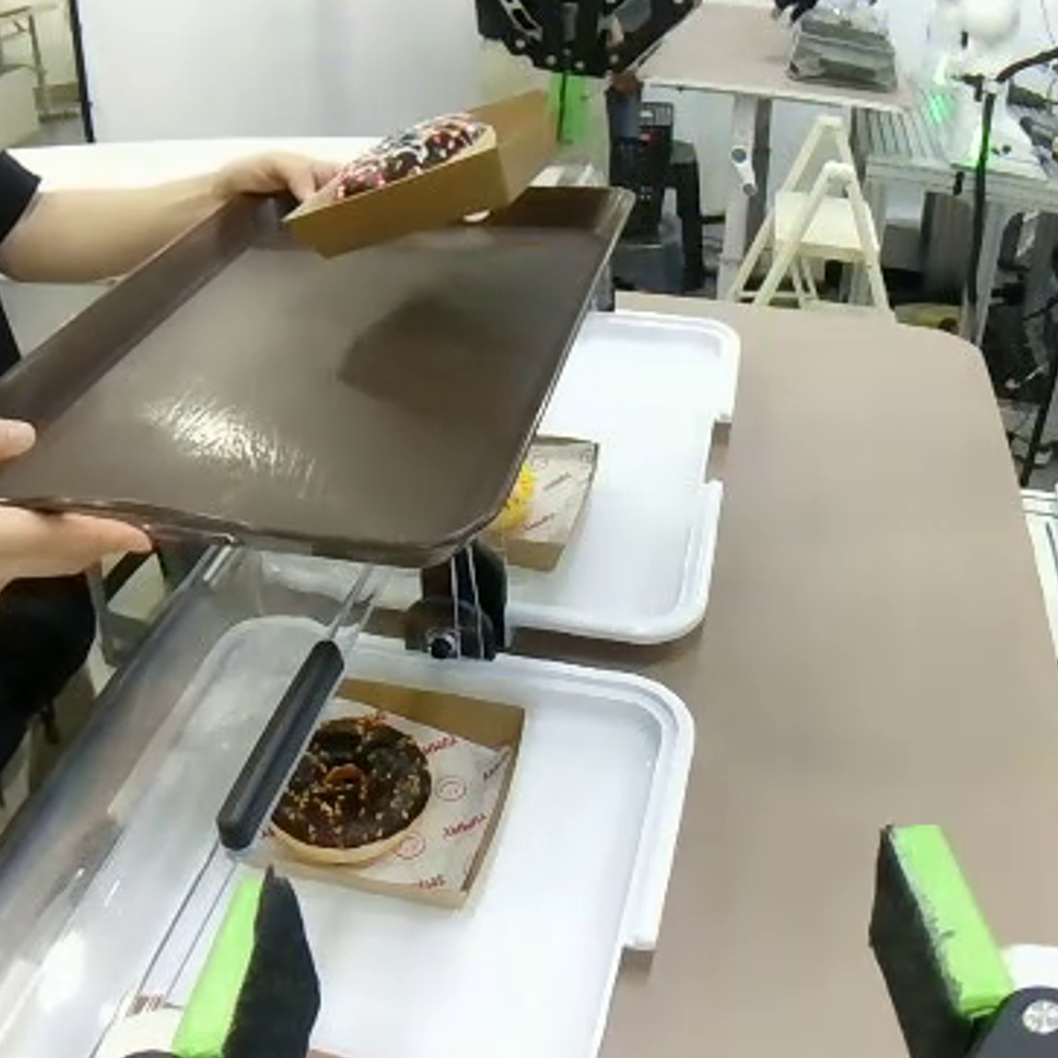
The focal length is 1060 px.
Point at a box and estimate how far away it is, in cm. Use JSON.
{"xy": [488, 179], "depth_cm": 52.2}
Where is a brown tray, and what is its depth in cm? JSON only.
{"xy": [158, 400], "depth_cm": 49.4}
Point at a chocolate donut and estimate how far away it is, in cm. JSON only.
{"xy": [359, 791], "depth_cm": 55.4}
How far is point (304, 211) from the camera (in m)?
0.550
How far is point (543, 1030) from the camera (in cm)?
46.8
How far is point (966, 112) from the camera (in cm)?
213.3
